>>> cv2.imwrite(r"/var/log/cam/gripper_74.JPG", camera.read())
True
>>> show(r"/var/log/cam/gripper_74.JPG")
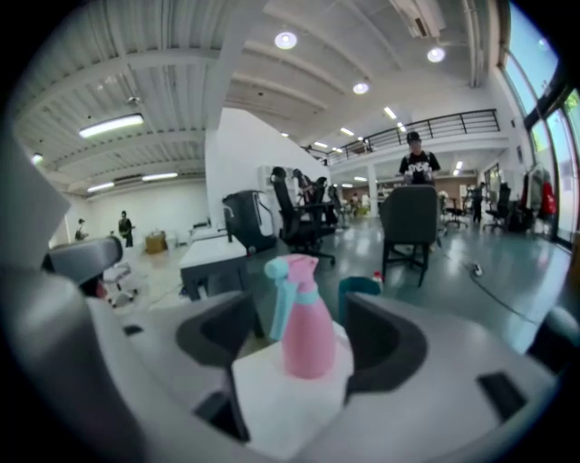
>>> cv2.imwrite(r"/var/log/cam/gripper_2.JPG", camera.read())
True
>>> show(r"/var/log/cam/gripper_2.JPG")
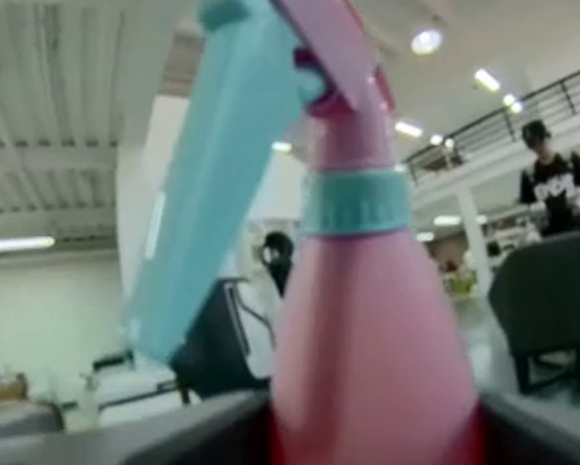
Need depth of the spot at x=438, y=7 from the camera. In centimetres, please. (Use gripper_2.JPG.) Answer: 473
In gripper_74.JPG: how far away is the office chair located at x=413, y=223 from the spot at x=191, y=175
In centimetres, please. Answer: 636
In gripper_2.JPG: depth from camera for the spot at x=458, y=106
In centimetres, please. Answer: 558
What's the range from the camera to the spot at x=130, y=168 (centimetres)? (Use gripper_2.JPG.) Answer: 266
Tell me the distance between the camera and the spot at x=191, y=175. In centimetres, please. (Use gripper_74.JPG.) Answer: 435
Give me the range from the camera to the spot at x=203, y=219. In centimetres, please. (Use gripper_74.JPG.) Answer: 482
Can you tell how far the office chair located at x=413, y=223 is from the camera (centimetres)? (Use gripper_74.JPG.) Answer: 75
